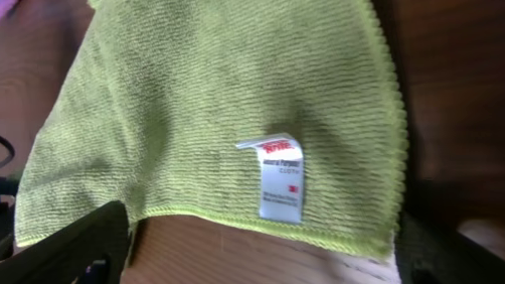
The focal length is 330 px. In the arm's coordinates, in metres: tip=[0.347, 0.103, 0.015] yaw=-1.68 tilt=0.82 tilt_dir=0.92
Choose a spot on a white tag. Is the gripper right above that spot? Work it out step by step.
White tag: pixel (279, 150)
Going straight down, the gripper lands at: (302, 210)
Error right in the image ≈ -0.011 m
Error up in the image ≈ 0.019 m
Image right, in the arm's axes = (cos(yaw), sin(yaw)) = (cos(-1.68), sin(-1.68)) = (-0.109, -0.994)
Image up, in the arm's axes = (-sin(yaw), cos(yaw)) = (0.994, -0.109)
Move = error right × image right + error up × image up = -0.011 × (-0.109, -0.994) + 0.019 × (0.994, -0.109) = (0.020, 0.009) m
Goal = tip + move = (0.347, 0.103) + (0.020, 0.009) = (0.367, 0.112) m
Distance to move = √(0.020² + 0.009²) = 0.022 m
Lined up (within 0.02 m)? 0.022 ≥ 0.02, so no
